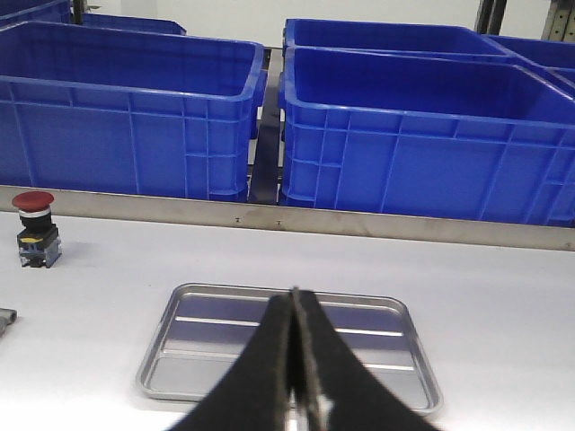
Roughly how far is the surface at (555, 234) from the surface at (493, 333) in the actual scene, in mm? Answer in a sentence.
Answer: From the surface at (555, 234) to the surface at (493, 333) it is 251 millimeters.
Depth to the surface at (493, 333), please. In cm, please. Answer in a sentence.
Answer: Relative to the camera, the surface at (493, 333) sits at a depth of 43.8 centimeters.
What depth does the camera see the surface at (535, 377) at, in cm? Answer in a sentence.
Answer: Seen from the camera, the surface at (535, 377) lies at a depth of 38.6 centimeters.
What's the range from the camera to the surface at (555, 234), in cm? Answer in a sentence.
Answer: The surface at (555, 234) has a depth from the camera of 60.8 centimeters.
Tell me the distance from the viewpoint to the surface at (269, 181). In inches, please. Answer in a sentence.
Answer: From the lens, the surface at (269, 181) is about 25.8 inches away.
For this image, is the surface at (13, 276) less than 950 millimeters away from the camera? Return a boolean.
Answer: true
